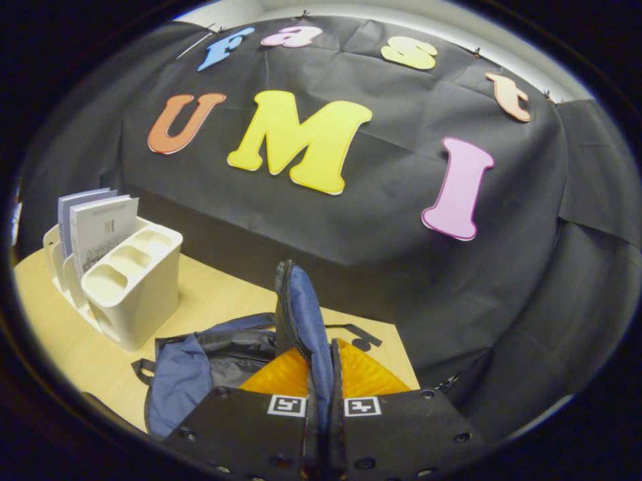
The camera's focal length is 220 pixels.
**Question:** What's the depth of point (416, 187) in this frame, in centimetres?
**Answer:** about 47 centimetres

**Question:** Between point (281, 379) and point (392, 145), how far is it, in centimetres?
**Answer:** about 57 centimetres

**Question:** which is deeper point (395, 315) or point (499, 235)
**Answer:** point (395, 315)

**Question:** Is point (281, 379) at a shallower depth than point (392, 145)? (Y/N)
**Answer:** Y

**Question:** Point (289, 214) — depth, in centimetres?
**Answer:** about 55 centimetres

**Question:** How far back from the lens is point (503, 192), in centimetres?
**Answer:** about 41 centimetres

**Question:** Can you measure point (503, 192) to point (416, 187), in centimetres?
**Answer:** about 28 centimetres

